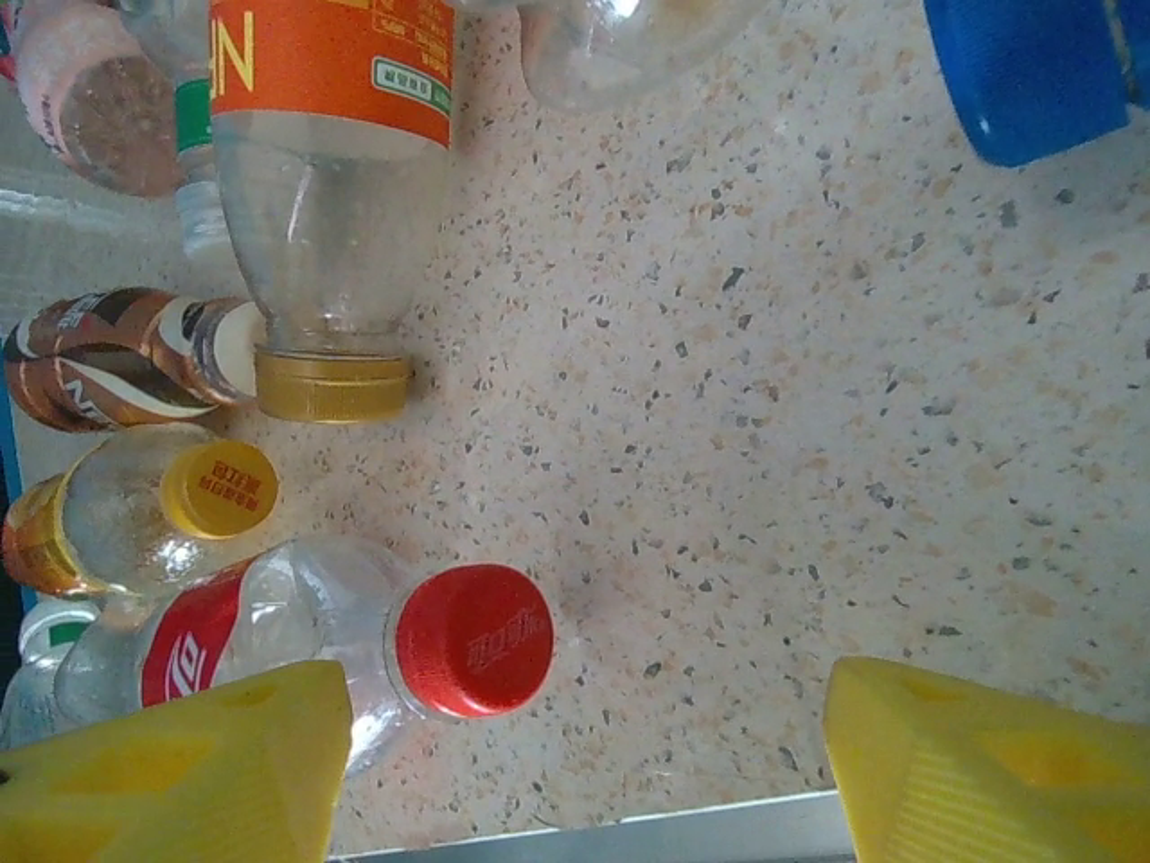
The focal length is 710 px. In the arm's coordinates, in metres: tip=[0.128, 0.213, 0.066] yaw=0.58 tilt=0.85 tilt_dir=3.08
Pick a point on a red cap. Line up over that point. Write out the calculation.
Red cap: pixel (473, 630)
Where the gripper would land: (785, 618)
Error right in the picture ≈ -0.044 m
Error up in the picture ≈ -0.001 m
Picture right, in the arm's axes = (cos(yaw), sin(yaw)) = (cos(0.58), sin(0.58)) = (0.836, 0.548)
Picture up, in the arm's axes = (-sin(yaw), cos(yaw)) = (-0.548, 0.836)
Move = error right · picture right + error up · picture up = -0.044 · (0.836, 0.548) + (-0.001) · (-0.548, 0.836) = (-0.036, -0.025) m
Goal = tip + move = (0.128, 0.213) + (-0.036, -0.025) = (0.092, 0.188) m
Length of the move = √((-0.036)² + (-0.025)²) = 0.044 m
Lined up already (within 0.02 m)? 0.044 ≥ 0.02, so no
